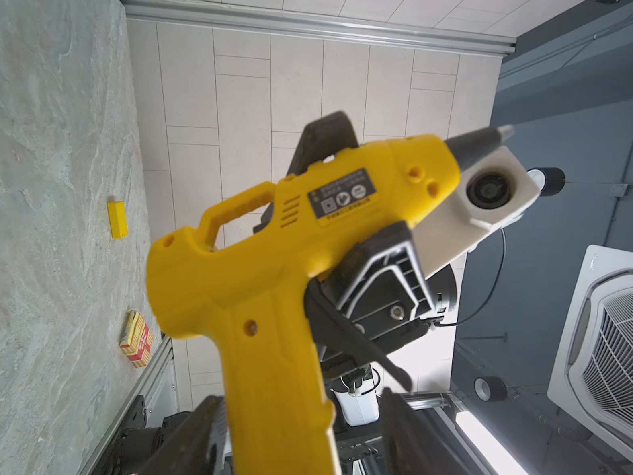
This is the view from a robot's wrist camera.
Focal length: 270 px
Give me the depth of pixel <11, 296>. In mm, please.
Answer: About 256 mm.
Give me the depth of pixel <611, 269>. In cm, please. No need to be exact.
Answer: Roughly 156 cm.
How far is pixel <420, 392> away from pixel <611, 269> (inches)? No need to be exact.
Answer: About 59 in.
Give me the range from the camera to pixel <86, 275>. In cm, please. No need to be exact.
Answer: Pixel <86, 275> sits about 37 cm away.
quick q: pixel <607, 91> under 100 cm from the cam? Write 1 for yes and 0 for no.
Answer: 0
